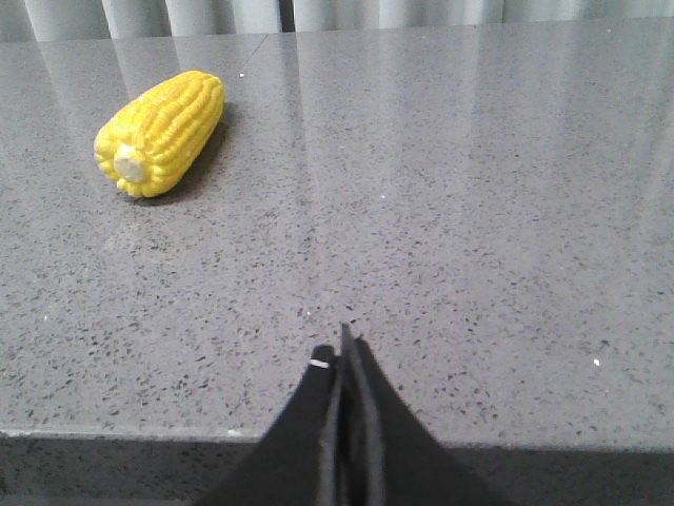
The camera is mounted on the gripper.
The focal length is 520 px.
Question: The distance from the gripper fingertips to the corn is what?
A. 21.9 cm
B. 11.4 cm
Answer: A

